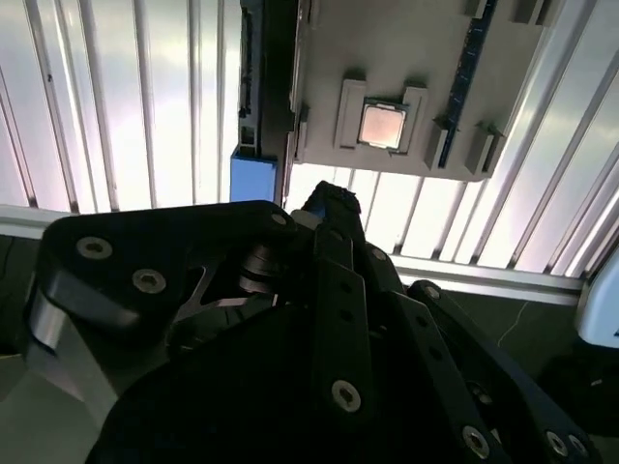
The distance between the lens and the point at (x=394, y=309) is 0.097m.
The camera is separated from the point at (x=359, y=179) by 0.347m.
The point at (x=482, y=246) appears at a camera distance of 0.383m.
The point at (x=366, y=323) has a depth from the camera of 0.084m.
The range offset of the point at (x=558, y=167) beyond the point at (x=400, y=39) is 0.058m.
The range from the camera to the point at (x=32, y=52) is 0.298m.
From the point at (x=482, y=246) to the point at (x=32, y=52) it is 0.429m.
